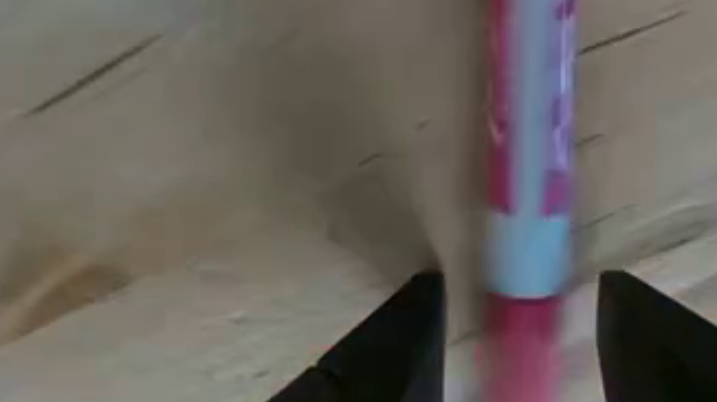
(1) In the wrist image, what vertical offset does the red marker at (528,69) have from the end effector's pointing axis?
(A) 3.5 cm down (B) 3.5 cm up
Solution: (B) 3.5 cm up
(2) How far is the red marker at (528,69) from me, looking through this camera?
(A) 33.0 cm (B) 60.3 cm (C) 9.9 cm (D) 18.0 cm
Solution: (C) 9.9 cm
